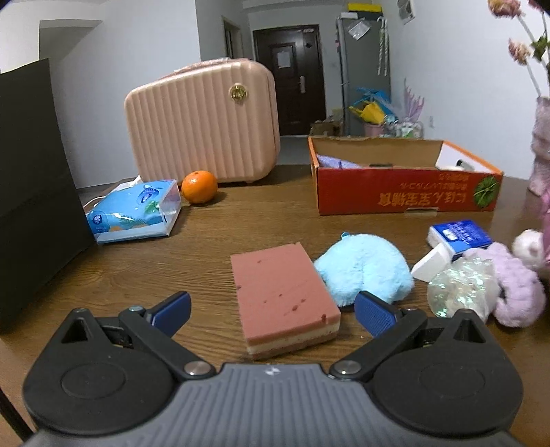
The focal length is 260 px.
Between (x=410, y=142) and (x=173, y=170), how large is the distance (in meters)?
0.516

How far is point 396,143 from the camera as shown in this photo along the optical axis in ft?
1.639

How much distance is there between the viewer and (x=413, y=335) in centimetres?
7.5

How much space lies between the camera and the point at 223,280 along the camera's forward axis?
0.865 ft

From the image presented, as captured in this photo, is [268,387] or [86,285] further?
[86,285]

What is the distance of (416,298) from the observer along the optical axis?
0.209m

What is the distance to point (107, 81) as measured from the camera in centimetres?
231.5

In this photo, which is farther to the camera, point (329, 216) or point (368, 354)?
point (329, 216)

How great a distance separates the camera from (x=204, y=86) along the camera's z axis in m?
0.392

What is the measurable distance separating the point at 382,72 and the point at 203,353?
310.1 cm

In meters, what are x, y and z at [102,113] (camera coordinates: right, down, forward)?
(-2.233, -1.514, 2.554)

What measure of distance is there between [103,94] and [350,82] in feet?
9.964

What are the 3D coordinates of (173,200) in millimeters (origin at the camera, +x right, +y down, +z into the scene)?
(-161, -48, 392)

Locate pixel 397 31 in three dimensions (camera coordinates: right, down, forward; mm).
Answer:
(1195, -1913, 1697)

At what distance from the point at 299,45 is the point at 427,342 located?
4863mm

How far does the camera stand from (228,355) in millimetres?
185

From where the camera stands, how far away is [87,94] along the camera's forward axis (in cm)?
242.3

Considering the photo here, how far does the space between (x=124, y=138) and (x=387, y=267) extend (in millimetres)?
3413

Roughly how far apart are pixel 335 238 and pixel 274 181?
0.737 ft

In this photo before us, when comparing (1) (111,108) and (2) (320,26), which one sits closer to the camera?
(1) (111,108)

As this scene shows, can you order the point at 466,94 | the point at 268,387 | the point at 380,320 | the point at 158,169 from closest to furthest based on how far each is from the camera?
the point at 268,387, the point at 380,320, the point at 158,169, the point at 466,94

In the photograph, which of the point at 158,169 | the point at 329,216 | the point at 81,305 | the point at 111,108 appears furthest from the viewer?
the point at 111,108

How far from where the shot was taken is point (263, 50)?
378.5cm
